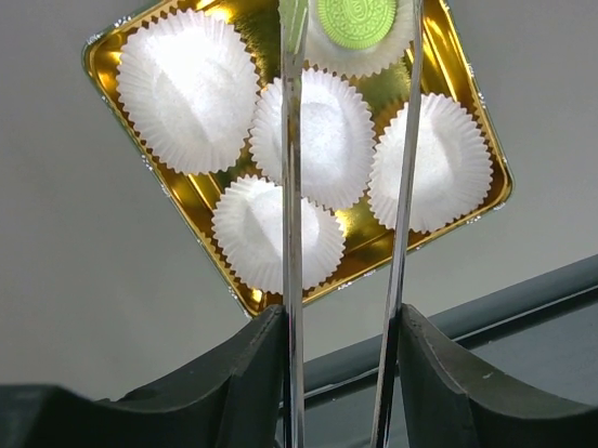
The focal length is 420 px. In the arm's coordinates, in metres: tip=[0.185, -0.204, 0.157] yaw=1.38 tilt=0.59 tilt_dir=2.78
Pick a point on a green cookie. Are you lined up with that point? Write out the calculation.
Green cookie: at (355, 24)
Spot straight below the gripper: (323, 238)
Offset right in the picture ~ 0.021 m
Offset up in the picture ~ 0.118 m
Picture right, in the arm's axes = (cos(yaw), sin(yaw)) = (cos(1.38), sin(1.38)) = (0.190, 0.982)
Picture up, in the arm's axes = (-sin(yaw), cos(yaw)) = (-0.982, 0.190)
Move = offset right * picture right + offset up * picture up = 0.021 * (0.190, 0.982) + 0.118 * (-0.982, 0.190) = (-0.112, 0.043) m
Goal = tip + move = (0.185, -0.204) + (-0.112, 0.043) = (0.073, -0.161) m
Distance to move = sqrt((-0.112)**2 + 0.043**2) = 0.120 m
Lined up (within 0.02 m)? 0.120 >= 0.02, so no
